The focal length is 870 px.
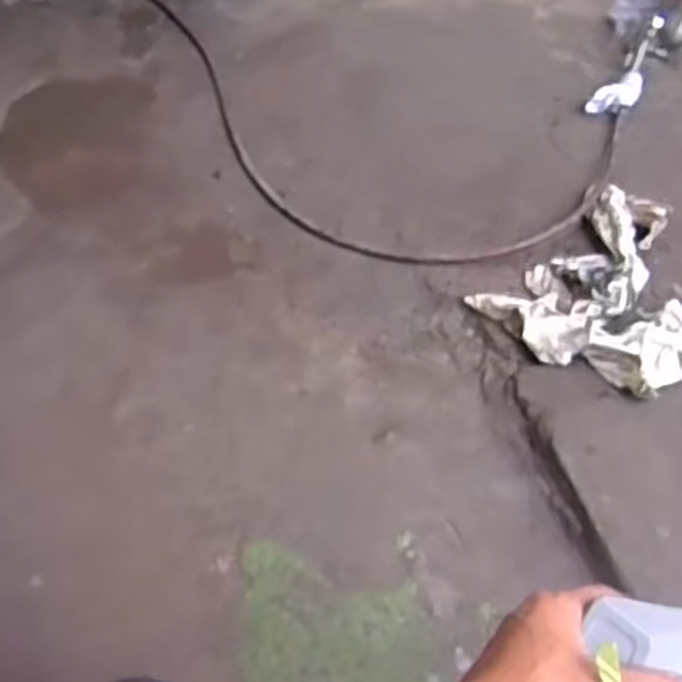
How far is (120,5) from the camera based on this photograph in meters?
1.79

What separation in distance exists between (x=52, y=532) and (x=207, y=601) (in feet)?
0.67

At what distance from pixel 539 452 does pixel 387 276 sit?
0.37 metres

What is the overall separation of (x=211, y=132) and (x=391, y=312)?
51.9 cm

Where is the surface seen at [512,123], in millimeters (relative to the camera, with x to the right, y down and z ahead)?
(296, -376, 1506)

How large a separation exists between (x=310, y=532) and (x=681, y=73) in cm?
108.0

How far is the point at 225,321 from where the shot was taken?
1259 millimetres

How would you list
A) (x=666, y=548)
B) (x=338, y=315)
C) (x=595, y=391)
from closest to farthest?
(x=666, y=548)
(x=595, y=391)
(x=338, y=315)

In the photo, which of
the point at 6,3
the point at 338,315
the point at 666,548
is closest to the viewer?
the point at 666,548

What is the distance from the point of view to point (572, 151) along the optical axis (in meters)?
1.44

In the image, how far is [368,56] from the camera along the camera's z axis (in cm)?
164.1

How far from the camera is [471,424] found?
111.9cm

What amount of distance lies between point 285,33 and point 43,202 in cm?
60.5

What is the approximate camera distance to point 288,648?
0.92 metres

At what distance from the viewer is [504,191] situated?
1.40m

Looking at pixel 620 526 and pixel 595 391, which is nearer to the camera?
pixel 620 526

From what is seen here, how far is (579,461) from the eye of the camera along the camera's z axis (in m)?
1.04

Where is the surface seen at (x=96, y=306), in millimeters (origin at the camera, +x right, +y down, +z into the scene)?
(-356, -51, 1267)

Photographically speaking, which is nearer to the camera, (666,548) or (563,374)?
(666,548)

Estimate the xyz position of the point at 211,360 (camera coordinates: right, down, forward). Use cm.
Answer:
(-17.8, 2.7, 120.0)

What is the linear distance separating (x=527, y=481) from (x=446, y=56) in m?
0.91

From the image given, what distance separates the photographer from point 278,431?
3.633ft

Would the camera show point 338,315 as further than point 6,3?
No
